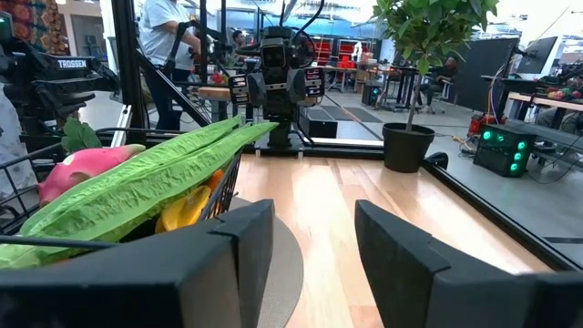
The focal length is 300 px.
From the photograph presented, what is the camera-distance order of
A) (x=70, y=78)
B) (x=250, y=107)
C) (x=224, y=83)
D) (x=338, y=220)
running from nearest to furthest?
(x=338, y=220) < (x=250, y=107) < (x=70, y=78) < (x=224, y=83)

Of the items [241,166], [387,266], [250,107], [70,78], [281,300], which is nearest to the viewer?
[387,266]

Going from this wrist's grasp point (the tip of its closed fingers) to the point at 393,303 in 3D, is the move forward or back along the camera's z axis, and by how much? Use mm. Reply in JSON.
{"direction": "back", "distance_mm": 39}

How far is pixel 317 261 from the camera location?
370mm

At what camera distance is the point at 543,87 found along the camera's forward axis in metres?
2.80

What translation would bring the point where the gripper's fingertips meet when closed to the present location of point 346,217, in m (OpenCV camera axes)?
(0.080, 0.065, 0.371)

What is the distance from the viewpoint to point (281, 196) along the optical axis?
1.768 feet

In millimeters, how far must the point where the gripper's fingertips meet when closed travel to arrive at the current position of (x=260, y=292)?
37

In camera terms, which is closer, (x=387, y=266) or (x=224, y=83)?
(x=387, y=266)

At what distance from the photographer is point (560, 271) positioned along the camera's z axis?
1.243 feet

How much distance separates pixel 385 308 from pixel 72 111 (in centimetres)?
98.2

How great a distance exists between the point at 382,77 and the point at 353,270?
4.96 m

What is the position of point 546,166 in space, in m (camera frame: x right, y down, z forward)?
(3.029, 0.011, 3.475)

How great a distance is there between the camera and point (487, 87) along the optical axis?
338.4 centimetres

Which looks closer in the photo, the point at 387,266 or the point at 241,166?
the point at 387,266

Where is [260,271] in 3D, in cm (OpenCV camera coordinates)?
(-0.8, 3.0, 8.2)

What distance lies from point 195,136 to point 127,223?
5.45 inches

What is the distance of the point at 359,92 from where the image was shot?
5015 millimetres

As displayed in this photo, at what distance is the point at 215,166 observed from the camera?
34.6 centimetres

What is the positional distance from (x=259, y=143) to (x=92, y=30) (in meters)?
4.75

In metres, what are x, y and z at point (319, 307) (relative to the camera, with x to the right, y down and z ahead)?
(0.030, 0.146, 0.303)

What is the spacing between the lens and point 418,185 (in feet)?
2.04

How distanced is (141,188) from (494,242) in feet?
1.57

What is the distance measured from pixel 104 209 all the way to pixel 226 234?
0.24 metres

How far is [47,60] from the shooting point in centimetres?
72.6

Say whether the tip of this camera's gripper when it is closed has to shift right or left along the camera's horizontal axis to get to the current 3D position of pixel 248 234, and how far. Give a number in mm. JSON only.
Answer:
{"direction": "left", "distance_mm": 21}

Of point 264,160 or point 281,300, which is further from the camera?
point 264,160
